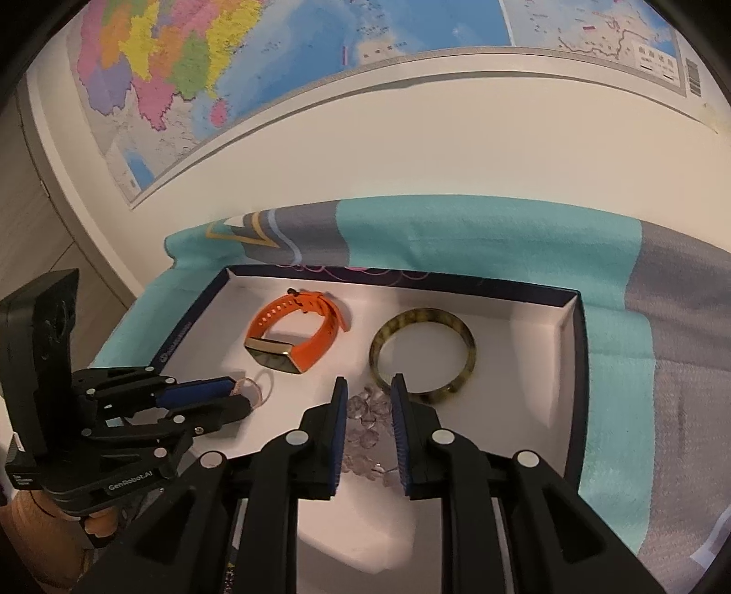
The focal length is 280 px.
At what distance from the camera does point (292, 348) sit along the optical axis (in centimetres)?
16.4

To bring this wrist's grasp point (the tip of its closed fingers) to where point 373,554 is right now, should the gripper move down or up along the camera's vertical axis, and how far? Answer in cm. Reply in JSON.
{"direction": "down", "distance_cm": 7.5}

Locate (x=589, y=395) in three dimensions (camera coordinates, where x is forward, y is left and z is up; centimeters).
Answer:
(8.7, -9.4, -3.4)

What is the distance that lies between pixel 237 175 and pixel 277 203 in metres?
0.066

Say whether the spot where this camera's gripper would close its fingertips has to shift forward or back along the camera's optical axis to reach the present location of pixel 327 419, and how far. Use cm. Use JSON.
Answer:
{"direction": "back", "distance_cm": 4.4}

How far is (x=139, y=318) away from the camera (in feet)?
1.103

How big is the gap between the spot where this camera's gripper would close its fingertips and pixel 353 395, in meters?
0.031

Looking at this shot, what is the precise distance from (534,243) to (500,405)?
11.9 centimetres

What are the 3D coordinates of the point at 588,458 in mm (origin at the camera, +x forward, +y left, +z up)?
(92, -108, -70)

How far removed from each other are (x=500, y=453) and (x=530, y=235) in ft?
0.476

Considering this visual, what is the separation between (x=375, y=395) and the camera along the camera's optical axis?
0.149m

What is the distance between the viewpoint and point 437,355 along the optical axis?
0.158m

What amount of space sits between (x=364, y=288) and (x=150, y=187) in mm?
497

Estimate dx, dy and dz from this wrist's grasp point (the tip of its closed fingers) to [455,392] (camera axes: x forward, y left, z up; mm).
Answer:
(8, -45, -3)

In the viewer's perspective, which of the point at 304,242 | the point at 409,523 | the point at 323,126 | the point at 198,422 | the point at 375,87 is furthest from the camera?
the point at 304,242

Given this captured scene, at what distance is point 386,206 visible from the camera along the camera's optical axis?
0.219 metres

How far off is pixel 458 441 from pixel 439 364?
85 millimetres

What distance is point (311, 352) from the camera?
0.173 meters

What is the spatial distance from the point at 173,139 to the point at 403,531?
47.0 centimetres

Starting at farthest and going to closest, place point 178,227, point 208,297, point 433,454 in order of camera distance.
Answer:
1. point 178,227
2. point 208,297
3. point 433,454

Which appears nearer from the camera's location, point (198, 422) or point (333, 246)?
point (198, 422)

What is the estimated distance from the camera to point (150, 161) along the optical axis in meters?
0.310

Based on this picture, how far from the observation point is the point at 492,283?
14.6cm

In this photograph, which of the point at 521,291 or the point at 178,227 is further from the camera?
the point at 178,227

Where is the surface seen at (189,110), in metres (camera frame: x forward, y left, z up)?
(0.213, 0.210, 0.243)

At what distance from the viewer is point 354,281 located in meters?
0.193
